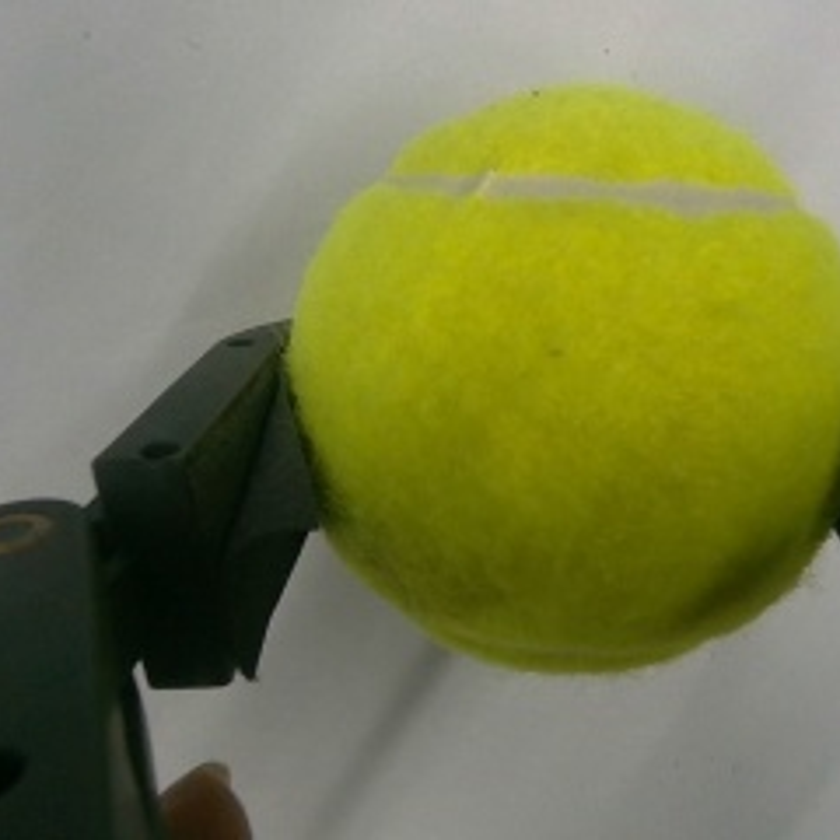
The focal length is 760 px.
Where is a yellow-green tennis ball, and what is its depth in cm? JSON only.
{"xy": [582, 351], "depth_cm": 6.9}
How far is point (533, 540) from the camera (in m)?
0.073
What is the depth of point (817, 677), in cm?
15.3
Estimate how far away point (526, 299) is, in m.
0.070
